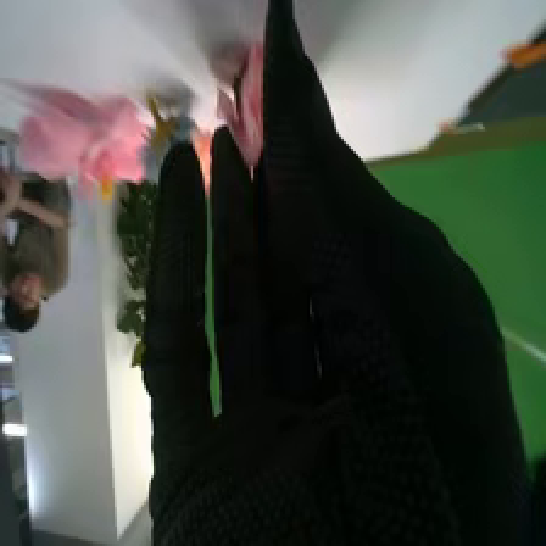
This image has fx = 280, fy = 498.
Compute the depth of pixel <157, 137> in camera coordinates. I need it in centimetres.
16.7 cm.
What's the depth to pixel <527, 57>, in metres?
0.157 m.
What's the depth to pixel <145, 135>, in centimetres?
17.7 cm.
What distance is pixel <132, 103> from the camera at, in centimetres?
16.1 cm.
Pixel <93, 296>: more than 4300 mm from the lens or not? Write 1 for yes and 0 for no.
0
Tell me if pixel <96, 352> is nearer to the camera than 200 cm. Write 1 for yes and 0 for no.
0
